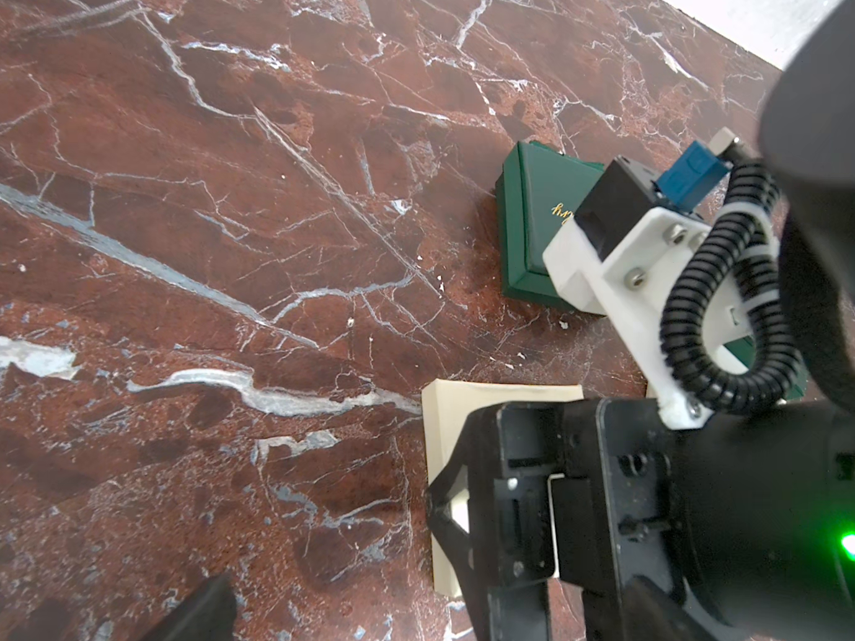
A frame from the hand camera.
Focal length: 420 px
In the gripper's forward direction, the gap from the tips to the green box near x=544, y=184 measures 20.5cm.
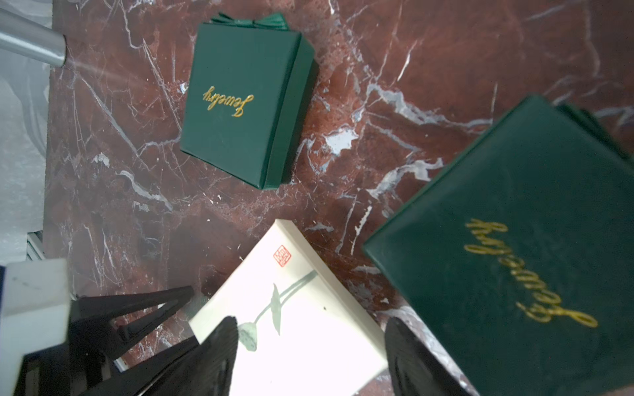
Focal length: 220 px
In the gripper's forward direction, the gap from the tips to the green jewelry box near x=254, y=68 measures 8.9cm.
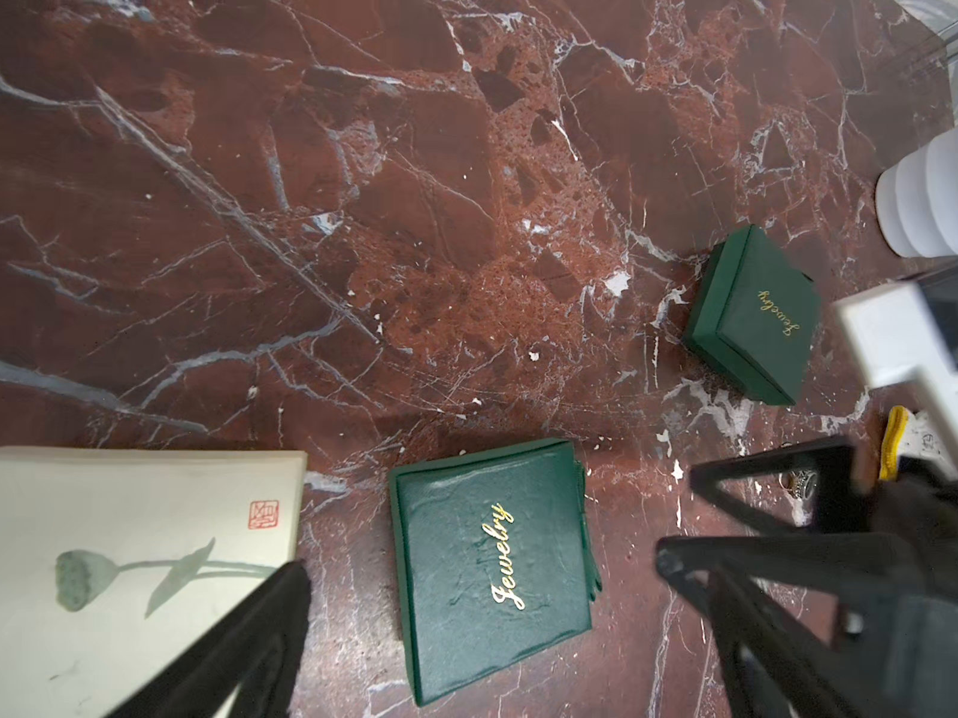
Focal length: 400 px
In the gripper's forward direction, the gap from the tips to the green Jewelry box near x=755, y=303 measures 18.6cm.
